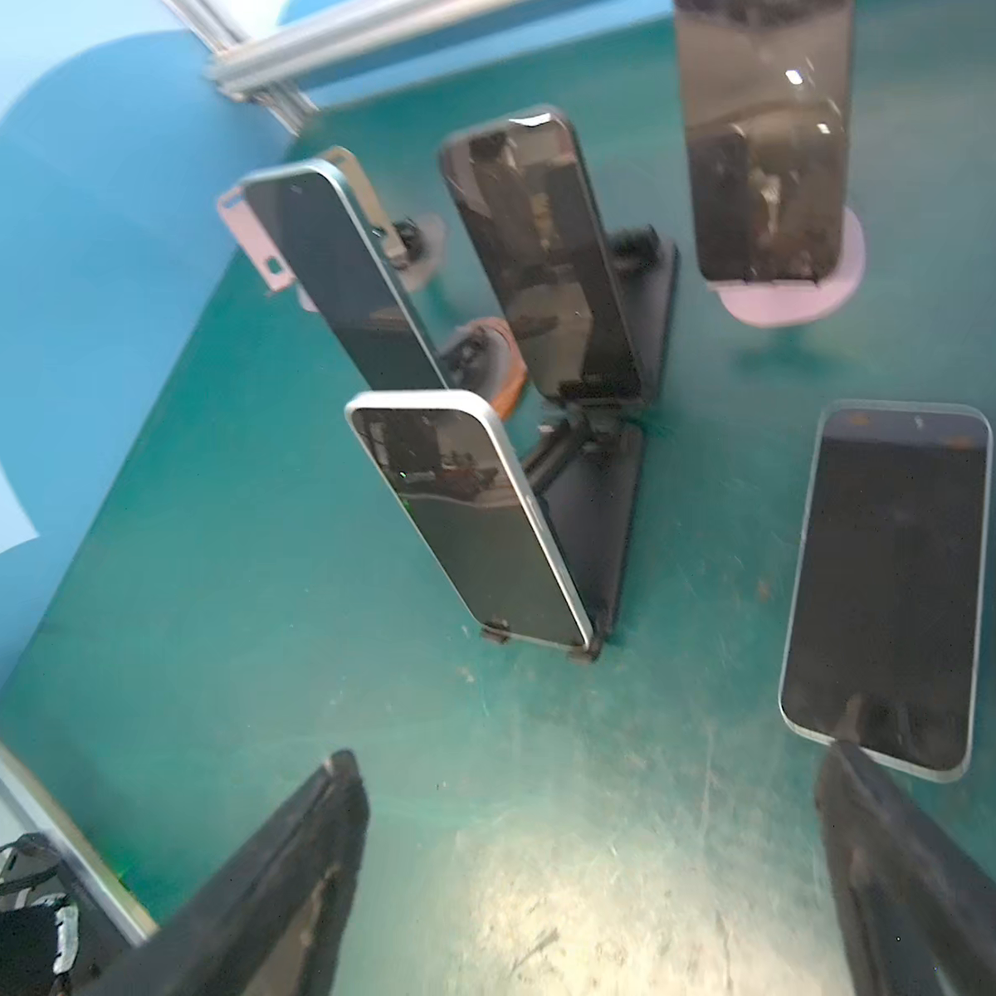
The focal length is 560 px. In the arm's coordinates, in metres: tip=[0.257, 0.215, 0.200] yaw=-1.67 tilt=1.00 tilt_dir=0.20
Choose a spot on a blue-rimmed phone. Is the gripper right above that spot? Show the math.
Blue-rimmed phone: pixel (891, 585)
Where the gripper would land: (752, 766)
Gap right in the picture ≈ 0.070 m
Gap up in the picture ≈ 0.066 m
Picture right, in the arm's axes = (cos(yaw), sin(yaw)) = (cos(-1.67), sin(-1.67)) = (-0.099, -0.995)
Picture up, in the arm's axes = (-sin(yaw), cos(yaw)) = (0.995, -0.099)
Move = gap right × picture right + gap up × picture up = 0.070 × (-0.099, -0.995) + 0.066 × (0.995, -0.099) = (0.059, -0.076) m
Goal = tip + move = (0.257, 0.215) + (0.059, -0.076) = (0.316, 0.139) m
Distance to move = √(0.059² + (-0.076)²) = 0.096 m
Lined up (within 0.02 m)? 0.096 ≥ 0.02, so no
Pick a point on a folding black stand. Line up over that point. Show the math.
Folding black stand: pixel (596, 519)
Where the gripper would land: (752, 766)
Gap right in the picture ≈ -0.069 m
Gap up in the picture ≈ 0.118 m
Picture right, in the arm's axes = (cos(yaw), sin(yaw)) = (cos(-1.67), sin(-1.67)) = (-0.099, -0.995)
Picture up, in the arm's axes = (-sin(yaw), cos(yaw)) = (0.995, -0.099)
Move = gap right × picture right + gap up × picture up = -0.069 × (-0.099, -0.995) + 0.118 × (0.995, -0.099) = (0.124, 0.057) m
Goal = tip + move = (0.257, 0.215) + (0.124, 0.057) = (0.381, 0.272) m
Distance to move = √(0.124² + 0.057²) = 0.136 m
Lined up before moving (within 0.02 m)? 0.136 ≥ 0.02, so no
